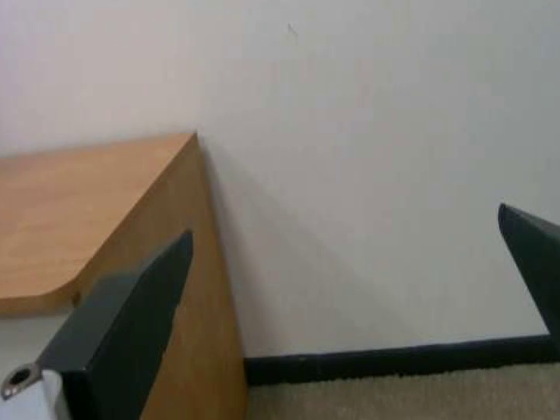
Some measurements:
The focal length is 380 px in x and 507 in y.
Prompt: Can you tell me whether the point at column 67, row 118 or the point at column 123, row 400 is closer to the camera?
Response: The point at column 123, row 400

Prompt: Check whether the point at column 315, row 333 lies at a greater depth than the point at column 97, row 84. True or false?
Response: True

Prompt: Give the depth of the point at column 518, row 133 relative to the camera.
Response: 589 mm

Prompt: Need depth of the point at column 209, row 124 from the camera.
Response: 667 mm

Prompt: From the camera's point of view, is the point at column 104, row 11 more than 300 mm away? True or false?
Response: True

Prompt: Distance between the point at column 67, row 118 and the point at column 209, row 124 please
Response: 257 mm

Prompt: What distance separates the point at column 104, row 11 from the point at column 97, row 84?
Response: 95 mm

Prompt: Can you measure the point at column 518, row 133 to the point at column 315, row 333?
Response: 480 mm

